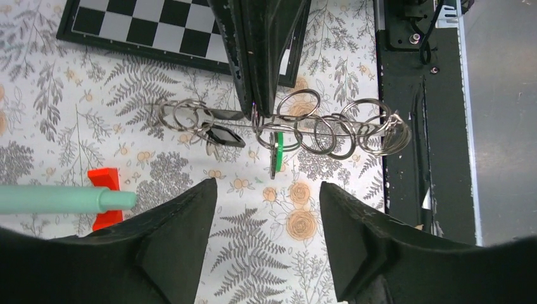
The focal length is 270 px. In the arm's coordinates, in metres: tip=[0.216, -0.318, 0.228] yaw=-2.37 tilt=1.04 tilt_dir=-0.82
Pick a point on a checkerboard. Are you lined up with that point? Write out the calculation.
Checkerboard: at (164, 30)
Going straight down, the gripper lands at: (261, 195)
Error right in the image ≈ -0.130 m
Error up in the image ≈ 0.215 m
Image right, in the arm's axes = (cos(yaw), sin(yaw)) = (cos(-2.37), sin(-2.37)) = (-0.717, -0.697)
Image up, in the arm's axes = (-sin(yaw), cos(yaw)) = (0.697, -0.717)
Move = error right × image right + error up × image up = -0.130 × (-0.717, -0.697) + 0.215 × (0.697, -0.717) = (0.243, -0.064) m
Target = tip + move = (0.216, -0.318) + (0.243, -0.064) = (0.459, -0.382) m
Distance to move = √(0.243² + (-0.064)²) = 0.251 m
Lined up (within 0.02 m)? 0.251 ≥ 0.02, so no
